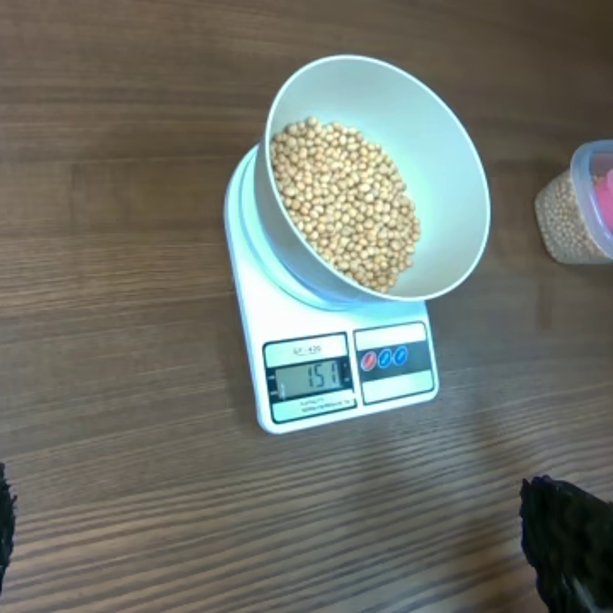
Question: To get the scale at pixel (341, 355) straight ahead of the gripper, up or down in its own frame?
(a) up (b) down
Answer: (b) down

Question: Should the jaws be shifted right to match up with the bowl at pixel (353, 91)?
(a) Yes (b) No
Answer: (a) Yes

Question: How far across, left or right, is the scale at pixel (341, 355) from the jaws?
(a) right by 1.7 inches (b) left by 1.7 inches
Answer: (a) right by 1.7 inches

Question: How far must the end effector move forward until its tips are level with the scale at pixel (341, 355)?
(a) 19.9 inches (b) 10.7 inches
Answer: (b) 10.7 inches

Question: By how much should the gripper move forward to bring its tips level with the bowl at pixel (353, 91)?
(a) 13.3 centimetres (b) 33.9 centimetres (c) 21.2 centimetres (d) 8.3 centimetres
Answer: (b) 33.9 centimetres

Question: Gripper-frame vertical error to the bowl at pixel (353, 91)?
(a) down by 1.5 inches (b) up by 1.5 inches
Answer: (b) up by 1.5 inches

